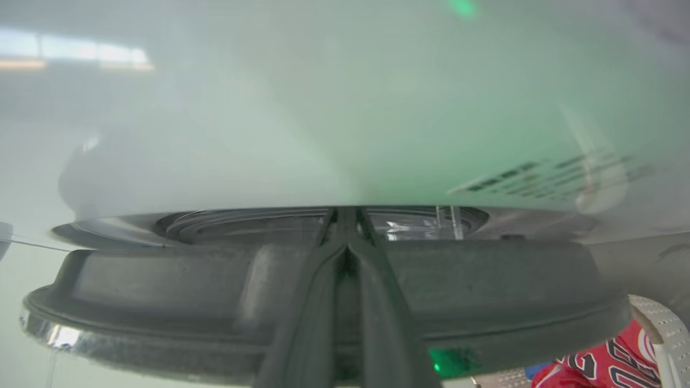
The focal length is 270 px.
Guess how far point [557, 375] is from the lens.
A) 0.19 m B) 0.39 m
Answer: B)
